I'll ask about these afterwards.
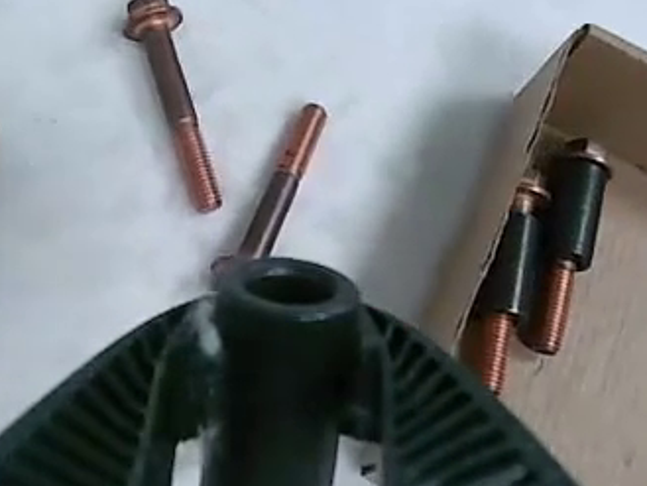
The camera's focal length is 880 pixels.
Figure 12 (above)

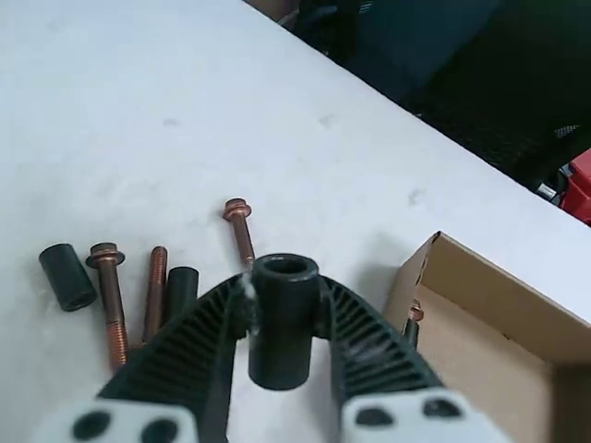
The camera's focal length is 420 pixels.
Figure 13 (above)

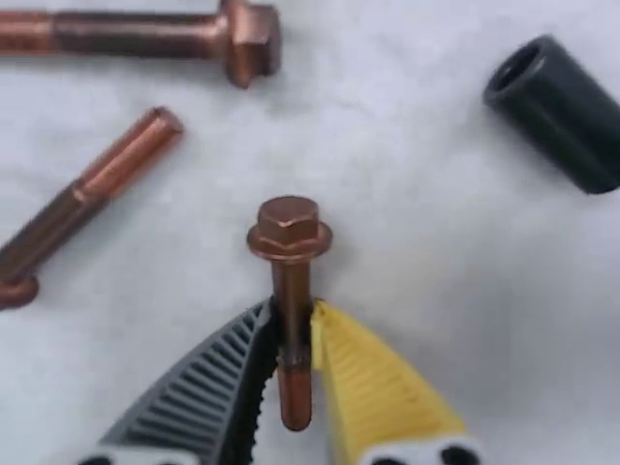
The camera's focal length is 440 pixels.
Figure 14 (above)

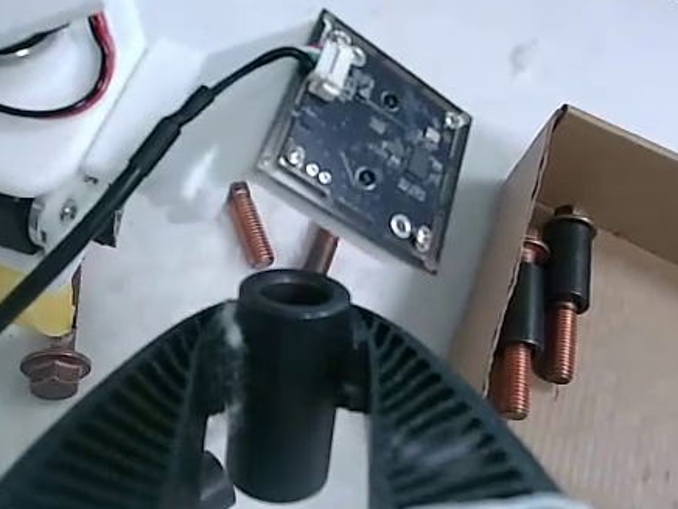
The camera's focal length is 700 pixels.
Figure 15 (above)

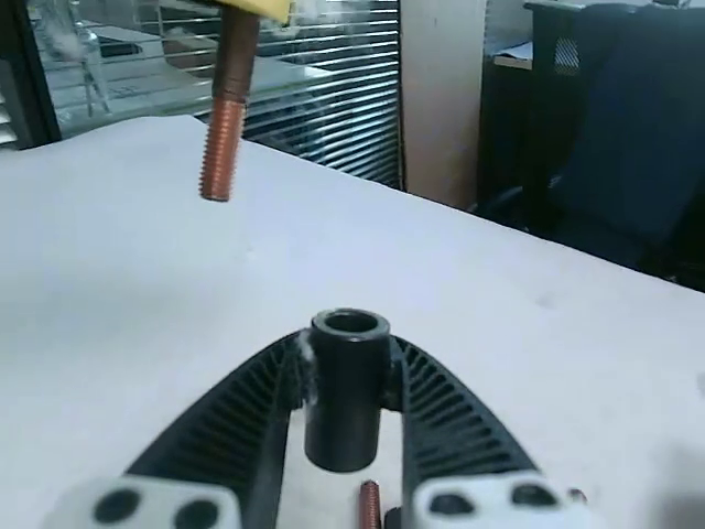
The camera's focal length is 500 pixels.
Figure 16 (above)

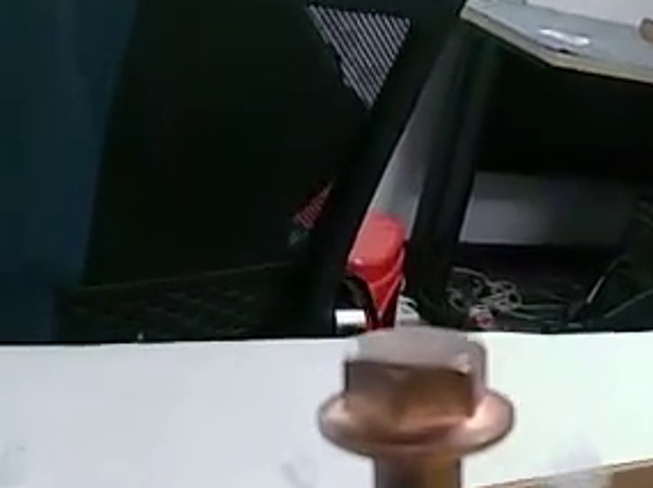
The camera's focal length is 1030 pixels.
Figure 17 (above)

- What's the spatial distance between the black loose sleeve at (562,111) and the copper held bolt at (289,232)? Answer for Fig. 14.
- About 2.5 inches
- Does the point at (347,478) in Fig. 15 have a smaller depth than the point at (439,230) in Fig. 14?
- No
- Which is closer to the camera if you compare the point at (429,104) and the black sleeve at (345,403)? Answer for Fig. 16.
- The black sleeve at (345,403)
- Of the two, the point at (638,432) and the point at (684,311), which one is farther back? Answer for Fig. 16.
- The point at (684,311)
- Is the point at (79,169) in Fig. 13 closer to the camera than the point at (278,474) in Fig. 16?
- No
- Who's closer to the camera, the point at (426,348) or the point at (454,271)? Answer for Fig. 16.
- The point at (426,348)
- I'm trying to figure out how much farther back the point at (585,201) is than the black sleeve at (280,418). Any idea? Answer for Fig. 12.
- About 6.9 inches
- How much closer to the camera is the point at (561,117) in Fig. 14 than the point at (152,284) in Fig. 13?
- 6.0 inches
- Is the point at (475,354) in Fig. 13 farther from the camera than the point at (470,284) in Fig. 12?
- Yes
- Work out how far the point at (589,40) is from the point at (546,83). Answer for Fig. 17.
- About 6.7 inches
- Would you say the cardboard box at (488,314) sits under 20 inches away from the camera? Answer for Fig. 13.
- Yes
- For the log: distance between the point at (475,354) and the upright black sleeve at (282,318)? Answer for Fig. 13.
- About 9.2 inches
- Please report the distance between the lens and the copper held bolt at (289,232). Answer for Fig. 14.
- About 3.9 inches
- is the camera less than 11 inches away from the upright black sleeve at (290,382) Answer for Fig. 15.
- Yes
